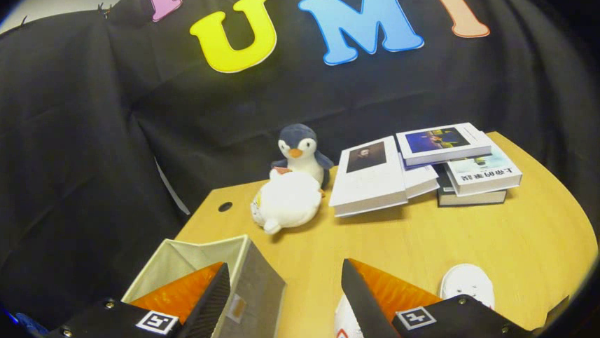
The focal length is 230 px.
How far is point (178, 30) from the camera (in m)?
0.70
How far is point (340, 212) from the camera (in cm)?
47.2
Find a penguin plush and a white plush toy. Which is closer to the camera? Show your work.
Penguin plush: pixel (297, 142), depth ≈ 58.3 cm
White plush toy: pixel (285, 203), depth ≈ 51.7 cm
Compare the depths: 51.7 < 58.3
Answer: white plush toy
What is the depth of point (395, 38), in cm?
55.8
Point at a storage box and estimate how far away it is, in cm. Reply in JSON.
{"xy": [257, 321], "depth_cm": 26.6}
